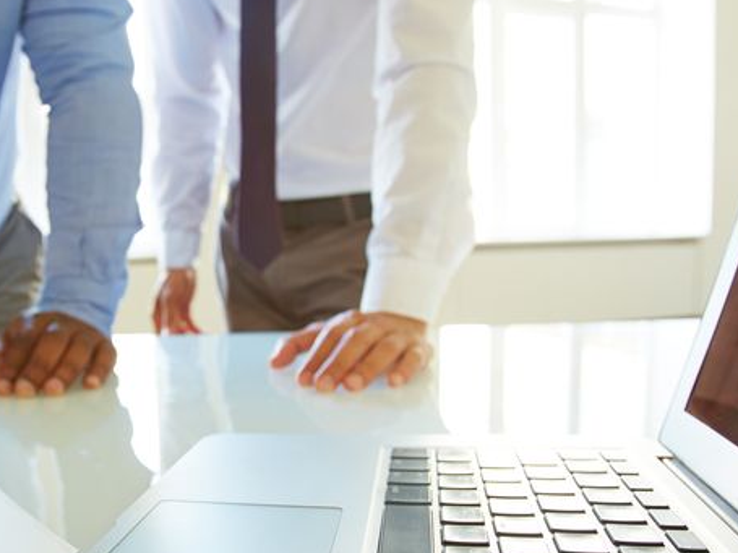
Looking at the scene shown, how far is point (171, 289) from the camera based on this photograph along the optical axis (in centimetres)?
136

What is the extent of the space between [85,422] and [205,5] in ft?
3.64

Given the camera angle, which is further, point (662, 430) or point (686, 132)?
point (686, 132)

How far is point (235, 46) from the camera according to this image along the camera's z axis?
1.45 metres

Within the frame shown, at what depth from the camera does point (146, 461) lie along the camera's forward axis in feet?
1.59

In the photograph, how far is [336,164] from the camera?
4.60ft

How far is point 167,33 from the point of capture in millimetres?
1514

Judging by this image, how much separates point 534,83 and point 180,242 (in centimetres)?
380

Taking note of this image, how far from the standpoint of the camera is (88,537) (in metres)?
0.35

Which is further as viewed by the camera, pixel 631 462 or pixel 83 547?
pixel 631 462

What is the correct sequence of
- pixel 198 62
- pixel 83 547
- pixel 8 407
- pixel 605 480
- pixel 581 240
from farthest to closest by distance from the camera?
pixel 581 240 → pixel 198 62 → pixel 8 407 → pixel 605 480 → pixel 83 547

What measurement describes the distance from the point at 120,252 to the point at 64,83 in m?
0.25

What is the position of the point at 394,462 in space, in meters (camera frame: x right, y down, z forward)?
(0.01, 0.11, 0.45)

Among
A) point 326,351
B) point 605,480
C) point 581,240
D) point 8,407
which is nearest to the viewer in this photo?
point 605,480

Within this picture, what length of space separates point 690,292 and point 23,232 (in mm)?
4753

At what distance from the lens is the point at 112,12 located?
102cm

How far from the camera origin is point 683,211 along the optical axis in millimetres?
5324

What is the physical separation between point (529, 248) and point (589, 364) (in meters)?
3.88

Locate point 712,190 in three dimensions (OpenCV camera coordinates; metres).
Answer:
(1.96, -0.48, 5.16)

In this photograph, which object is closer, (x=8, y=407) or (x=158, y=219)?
(x=8, y=407)

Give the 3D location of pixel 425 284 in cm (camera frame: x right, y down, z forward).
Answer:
(6, 1, 95)

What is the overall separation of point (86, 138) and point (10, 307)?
38 cm

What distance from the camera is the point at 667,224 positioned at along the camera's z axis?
5351mm
